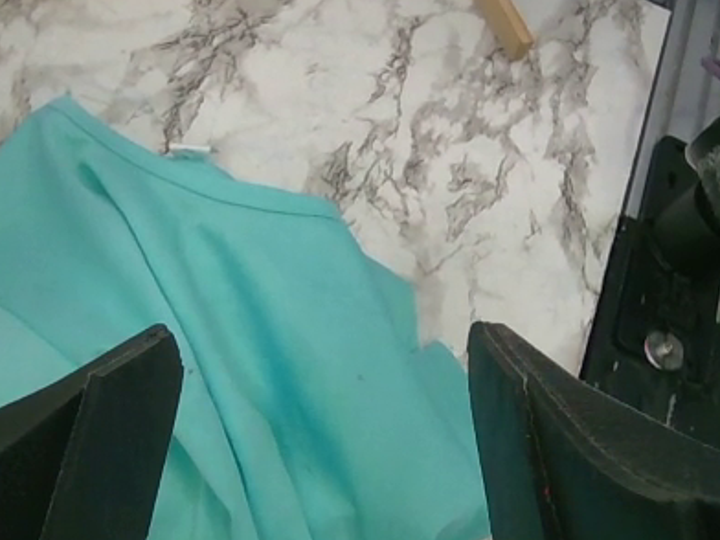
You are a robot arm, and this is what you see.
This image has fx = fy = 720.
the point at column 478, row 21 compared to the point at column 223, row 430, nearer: The point at column 223, row 430
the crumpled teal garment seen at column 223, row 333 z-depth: 390 millimeters
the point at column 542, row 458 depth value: 95 millimeters
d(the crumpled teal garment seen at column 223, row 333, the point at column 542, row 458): 311 millimeters
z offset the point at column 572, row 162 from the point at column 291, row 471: 180 millimeters
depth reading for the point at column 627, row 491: 66 millimeters
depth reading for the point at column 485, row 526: 382 millimeters
